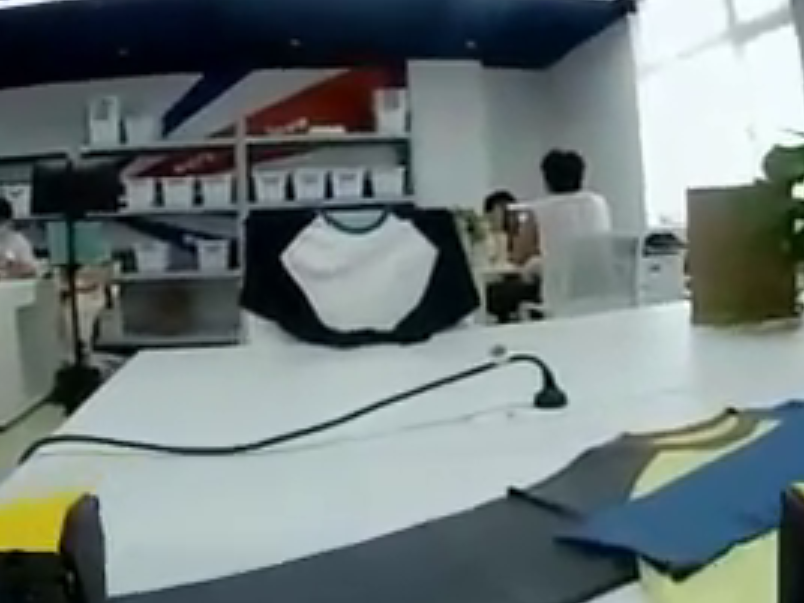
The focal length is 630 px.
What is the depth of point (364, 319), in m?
1.184
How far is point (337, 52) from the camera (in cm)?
547.1
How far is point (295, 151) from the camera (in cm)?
518.8
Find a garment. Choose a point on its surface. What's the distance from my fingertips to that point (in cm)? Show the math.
Where the fingertips would meet: at (436, 463), depth: about 12.4 cm
Garment: at (343, 286), depth: about 122.6 cm
Forward = object depth - fingertip depth = 122.6 - 12.4 = 110.2 cm
Right of the fingertips: about -20.5 cm
Down from the fingertips: about 8.0 cm
Straight-line distance = sqrt(forward^2 + right^2 + down^2) = sqrt(110.2^2 + (-20.5)^2 + 8.0^2) = 112.4 cm
